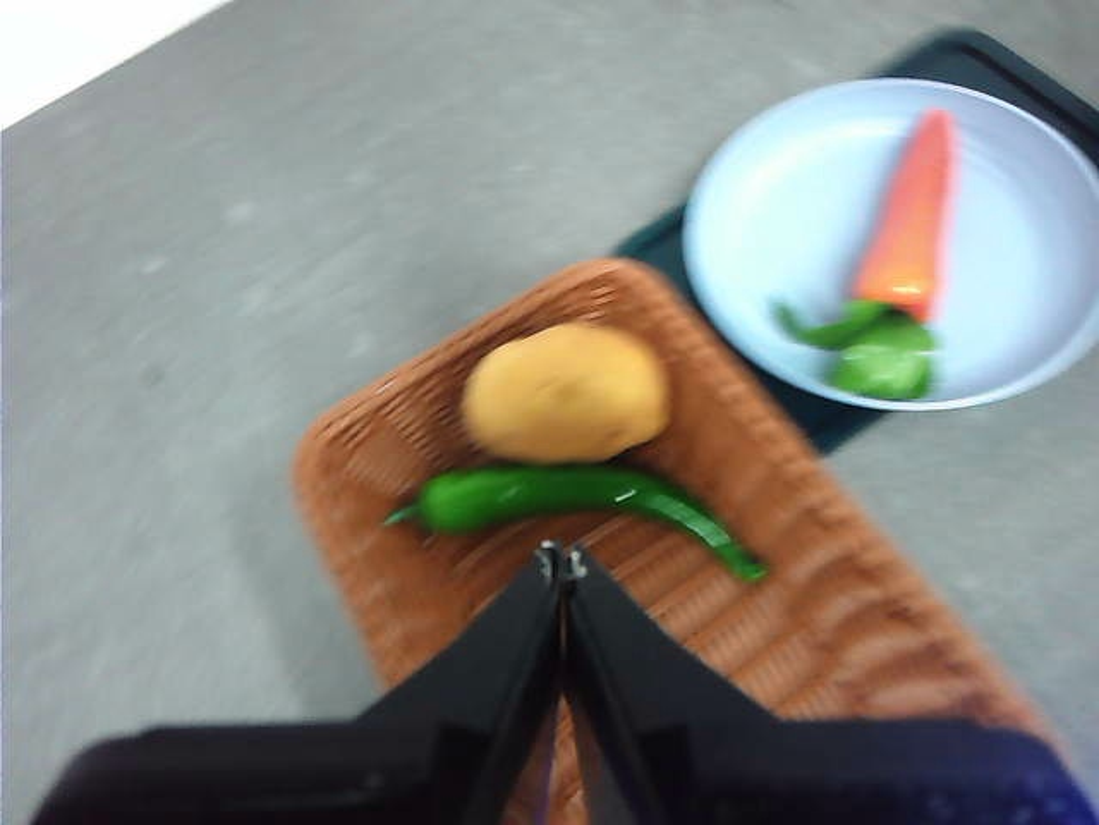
Question: what is distance between the green pepper @ (459, 499) and the carrot @ (898, 274)
Reply in plain English.
Answer: The vector from the green pepper @ (459, 499) to the carrot @ (898, 274) has a length of 9.6 inches.

Question: is the tan potato thinner than 4.7 inches across
Answer yes or no.
Answer: yes

Question: How long is the tan potato? Reply in plain English.
Answer: From one end to the other, the tan potato is roughly 3.7 inches.

Question: Hey, which is nearer the camera, the plate @ (787, 196) or the tan potato? Reply in plain English.
Answer: Of the plate @ (787, 196) and the tan potato, the one in front from the camera's view is the tan potato.

